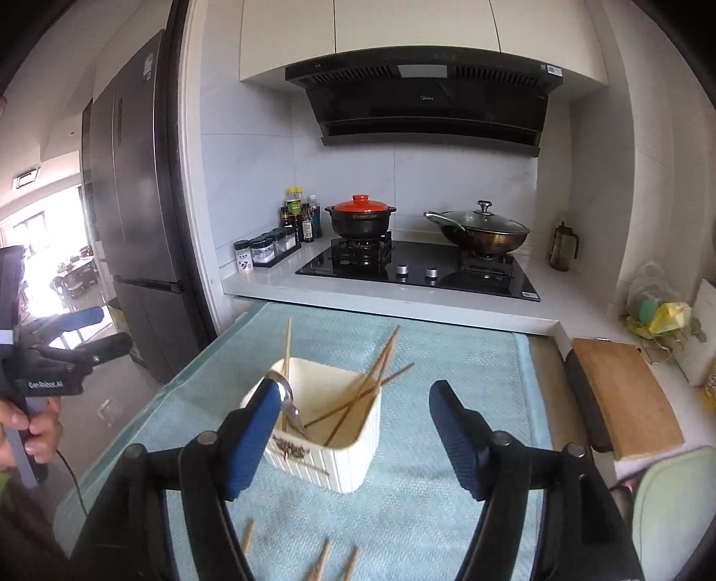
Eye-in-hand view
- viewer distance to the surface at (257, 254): 924 millimetres
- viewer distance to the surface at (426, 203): 1093 millimetres
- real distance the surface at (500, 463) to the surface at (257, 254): 973 millimetres
